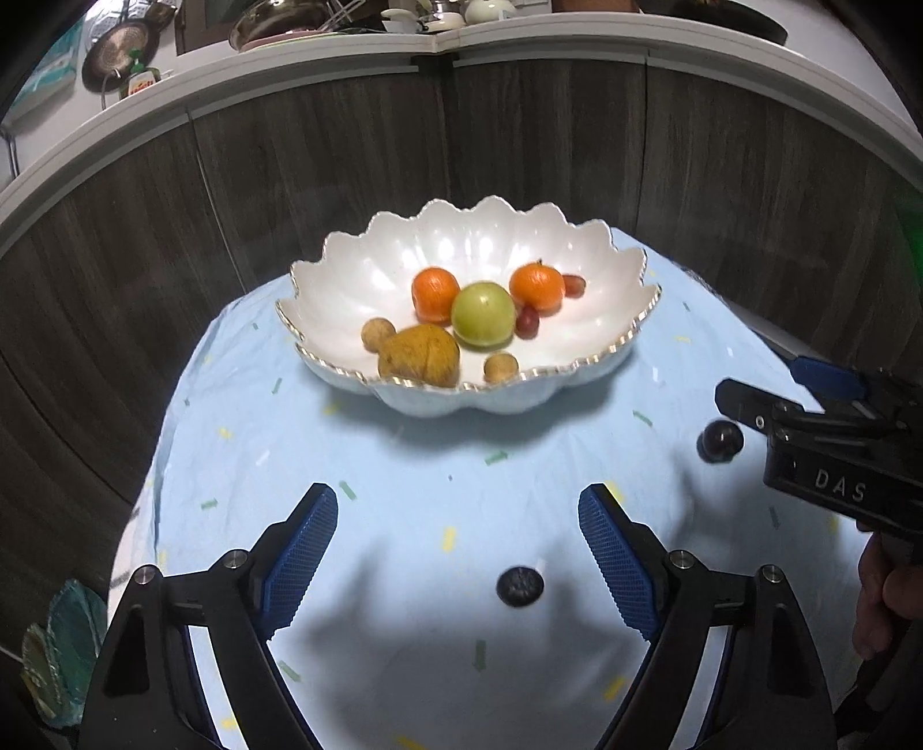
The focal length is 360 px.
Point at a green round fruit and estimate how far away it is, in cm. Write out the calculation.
Location: (482, 308)
Endpoints: (483, 281), (483, 347)
Size in pixels = 347 - 281 = 66 px
Real size ~ 4.7 cm
Depth = focal length * real size / size in pixels = 360 * 4.7 / 66 = 25.6 cm
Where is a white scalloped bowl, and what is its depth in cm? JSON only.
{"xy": [360, 280], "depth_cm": 31.2}
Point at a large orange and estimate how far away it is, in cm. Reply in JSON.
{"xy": [536, 285], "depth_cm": 26.8}
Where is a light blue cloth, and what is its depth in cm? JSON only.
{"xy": [402, 647], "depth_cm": 13.2}
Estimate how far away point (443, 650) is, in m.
0.131
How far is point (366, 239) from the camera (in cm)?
32.0
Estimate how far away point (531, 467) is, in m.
0.197
